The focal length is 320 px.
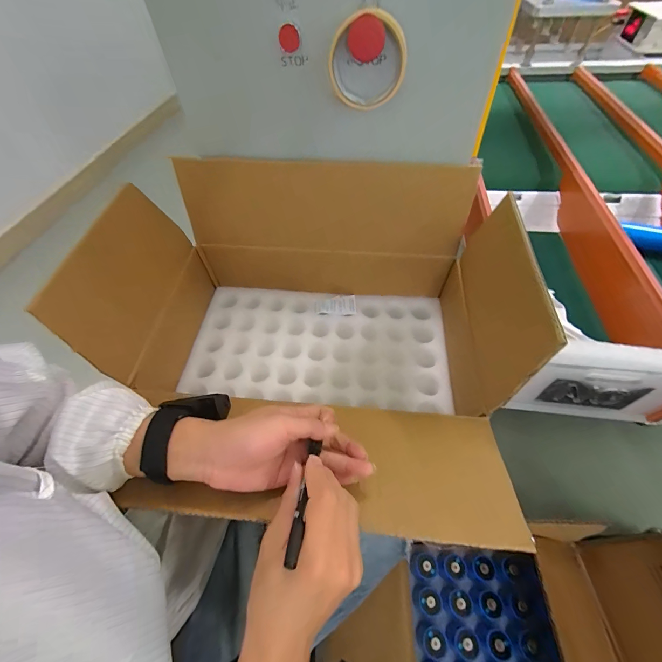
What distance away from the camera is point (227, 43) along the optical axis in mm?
240

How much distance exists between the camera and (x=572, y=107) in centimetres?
77.1

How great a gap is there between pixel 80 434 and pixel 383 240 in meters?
0.491

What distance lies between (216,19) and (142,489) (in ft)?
1.246

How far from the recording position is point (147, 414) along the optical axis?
0.299 meters

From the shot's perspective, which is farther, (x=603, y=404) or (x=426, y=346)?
(x=426, y=346)

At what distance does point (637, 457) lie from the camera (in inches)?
42.50

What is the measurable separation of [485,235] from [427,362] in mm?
226

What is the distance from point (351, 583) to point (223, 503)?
13.7cm

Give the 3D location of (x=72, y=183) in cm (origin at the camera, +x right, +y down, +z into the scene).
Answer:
(-32.6, -18.7, 39.8)

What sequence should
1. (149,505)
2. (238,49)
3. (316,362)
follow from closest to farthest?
1. (238,49)
2. (149,505)
3. (316,362)

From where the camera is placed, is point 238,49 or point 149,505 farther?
point 149,505

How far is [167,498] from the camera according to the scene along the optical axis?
29.5cm

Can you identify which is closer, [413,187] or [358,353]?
[413,187]

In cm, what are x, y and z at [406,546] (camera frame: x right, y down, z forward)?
(10.9, 30.9, 45.3)

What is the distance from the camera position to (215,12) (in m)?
0.199

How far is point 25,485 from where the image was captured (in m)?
0.199

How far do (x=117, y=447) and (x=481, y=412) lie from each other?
398mm

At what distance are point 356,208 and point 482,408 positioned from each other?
34.9 centimetres

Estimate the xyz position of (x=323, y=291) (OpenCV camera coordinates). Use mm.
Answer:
(-16, -84, 676)

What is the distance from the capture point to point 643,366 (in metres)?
0.322

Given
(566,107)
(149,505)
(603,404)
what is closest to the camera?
(149,505)

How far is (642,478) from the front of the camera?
3.435ft
